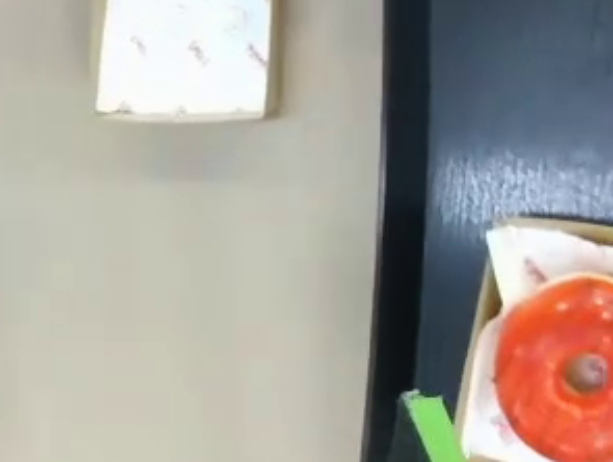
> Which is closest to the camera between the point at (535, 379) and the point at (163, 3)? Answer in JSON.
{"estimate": "point at (535, 379)"}
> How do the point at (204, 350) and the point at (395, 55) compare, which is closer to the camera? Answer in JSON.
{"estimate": "point at (395, 55)"}
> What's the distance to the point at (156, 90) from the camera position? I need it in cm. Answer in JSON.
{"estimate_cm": 47.5}
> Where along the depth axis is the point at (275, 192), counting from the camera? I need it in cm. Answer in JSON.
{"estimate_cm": 45.1}
